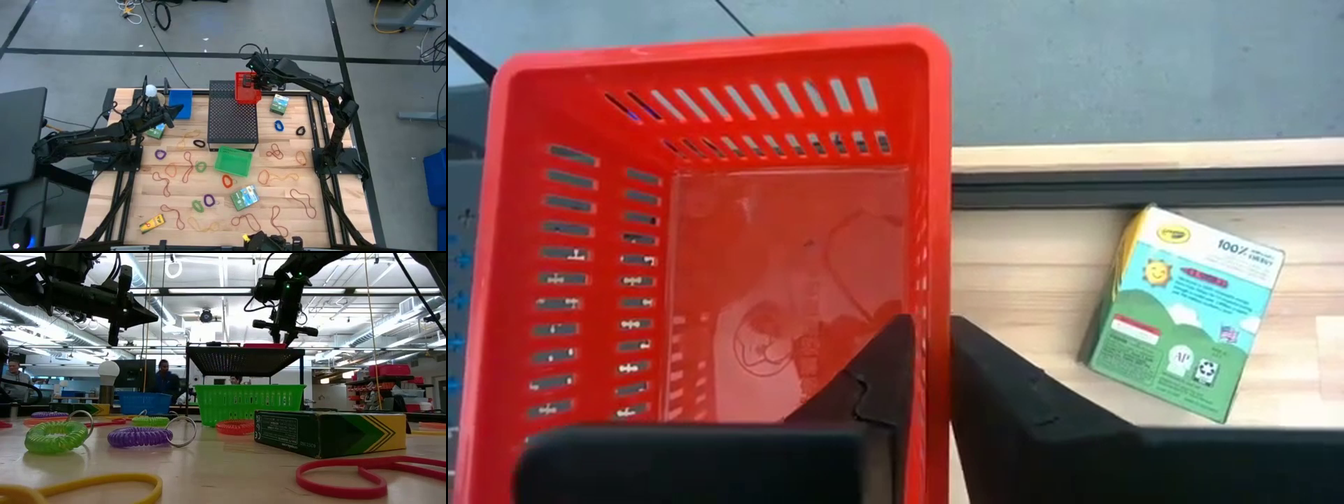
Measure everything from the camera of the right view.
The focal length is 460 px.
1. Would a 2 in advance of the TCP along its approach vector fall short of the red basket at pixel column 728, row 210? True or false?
True
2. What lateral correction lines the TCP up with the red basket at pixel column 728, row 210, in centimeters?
7.1 cm to the left
